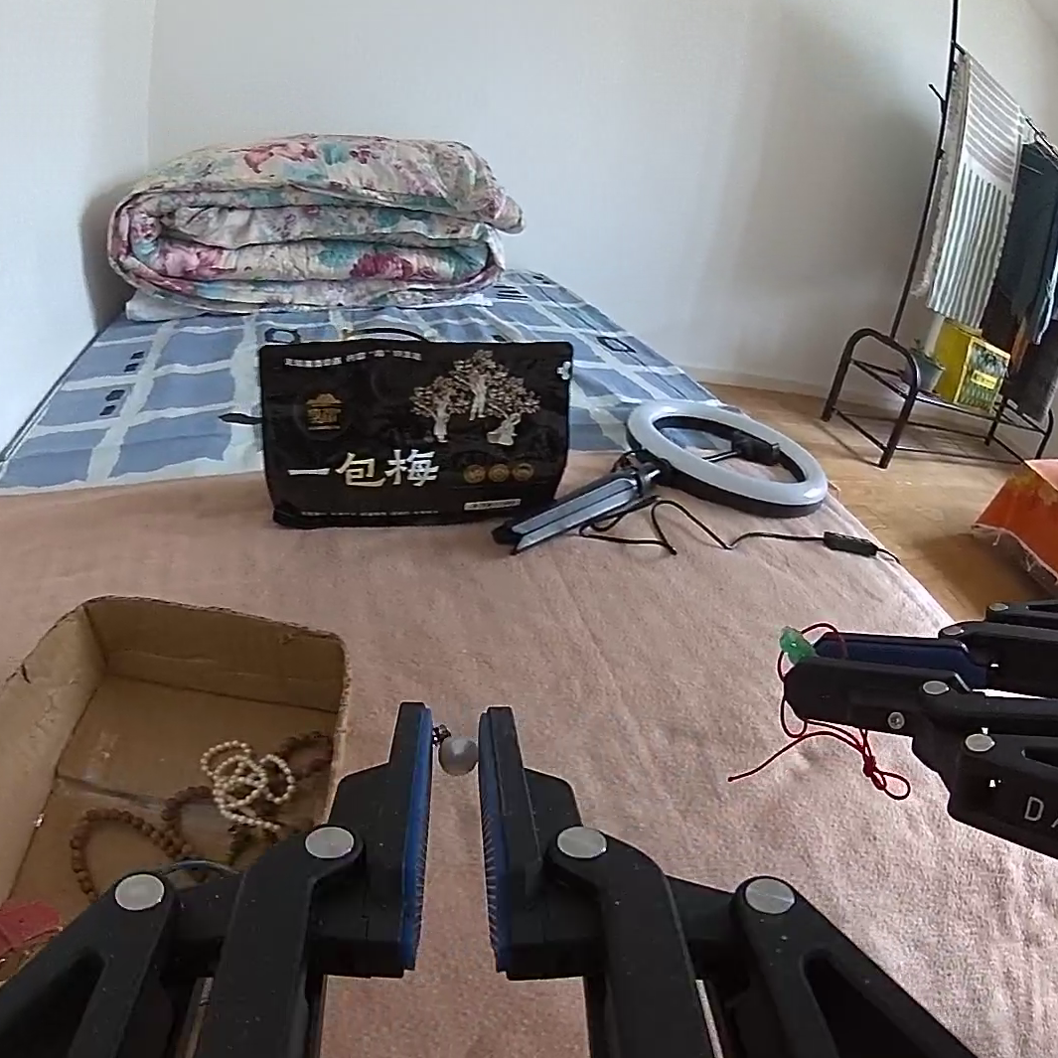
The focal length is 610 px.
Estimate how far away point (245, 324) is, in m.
0.927
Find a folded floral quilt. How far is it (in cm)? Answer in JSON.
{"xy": [310, 226], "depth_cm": 92.7}
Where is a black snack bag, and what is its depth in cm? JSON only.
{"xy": [414, 444], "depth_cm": 45.6}
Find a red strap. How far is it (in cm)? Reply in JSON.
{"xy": [2, 936], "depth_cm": 15.4}
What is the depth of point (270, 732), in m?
0.322
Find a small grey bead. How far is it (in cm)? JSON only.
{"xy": [459, 754], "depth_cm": 12.5}
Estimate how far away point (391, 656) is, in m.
0.384
